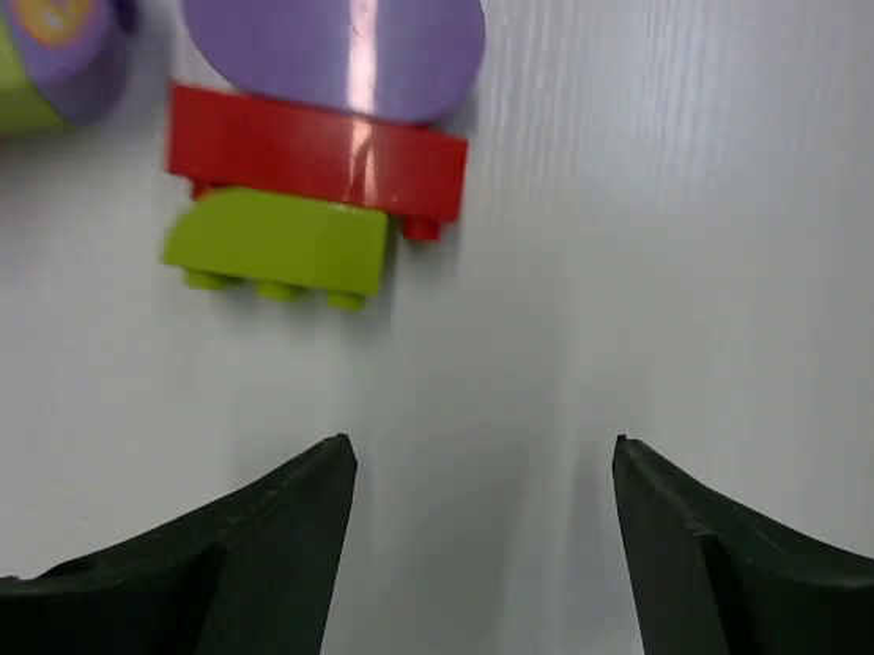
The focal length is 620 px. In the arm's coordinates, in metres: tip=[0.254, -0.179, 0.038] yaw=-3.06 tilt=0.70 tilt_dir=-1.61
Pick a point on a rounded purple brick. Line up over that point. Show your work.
Rounded purple brick: at (400, 62)
Going straight down, the gripper lands at: (474, 419)
Offset right in the picture ≈ -0.017 m
Offset up in the picture ≈ 0.089 m
Picture right, in the arm's axes = (cos(yaw), sin(yaw)) = (cos(-3.06), sin(-3.06)) = (-0.997, -0.082)
Picture up, in the arm's axes = (-sin(yaw), cos(yaw)) = (0.082, -0.997)
Move = offset right · picture right + offset up · picture up = -0.017 · (-0.997, -0.082) + 0.089 · (0.082, -0.997) = (0.024, -0.087) m
Target = tip + move = (0.254, -0.179) + (0.024, -0.087) = (0.278, -0.266) m
Length of the move = √(0.024² + (-0.087)²) = 0.090 m
Already lined up (within 0.02 m)? 0.090 ≥ 0.02, so no
